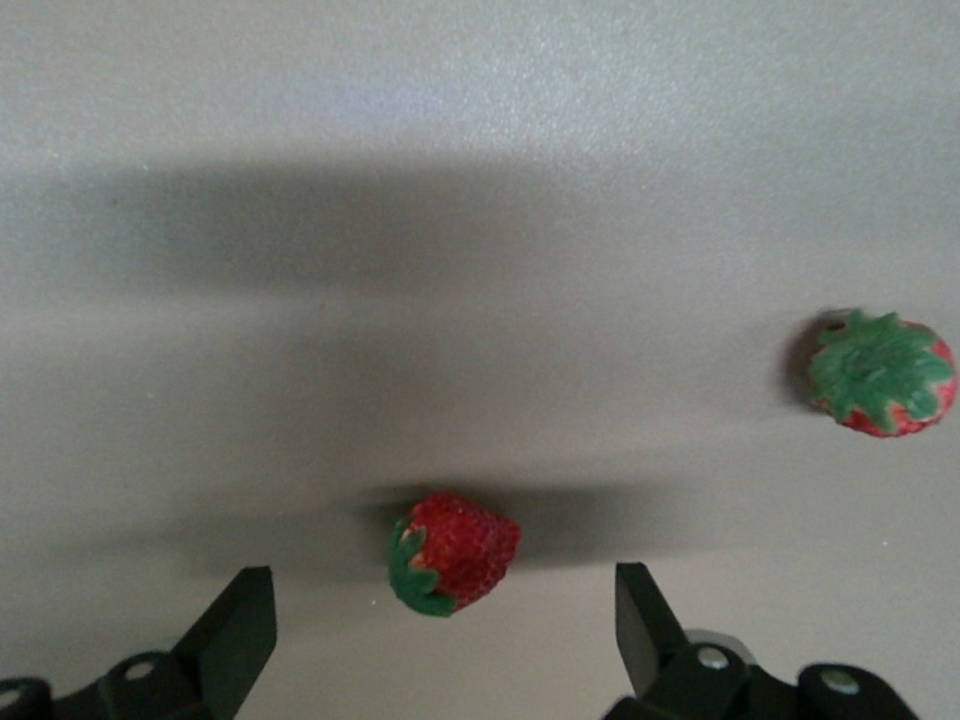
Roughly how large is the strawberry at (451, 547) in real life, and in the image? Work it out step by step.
Physical span ≈ 3.1 cm
Edge pixels: (420, 612), (473, 503)
Apparent span = √((473 - 420)² + (612 - 503)²) = 121 px
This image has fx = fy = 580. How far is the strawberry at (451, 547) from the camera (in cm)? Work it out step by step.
Depth = focal length · physical span / apparent span = 580 · 3.1 / 121 = 14.9 cm
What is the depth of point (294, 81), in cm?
13.0
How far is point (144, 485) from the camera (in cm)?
16.1
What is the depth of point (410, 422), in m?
0.158
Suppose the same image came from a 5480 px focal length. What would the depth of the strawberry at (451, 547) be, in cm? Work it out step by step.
Depth = focal length · physical span / apparent span = 5480 · 3.1 / 121 = 140.4 cm
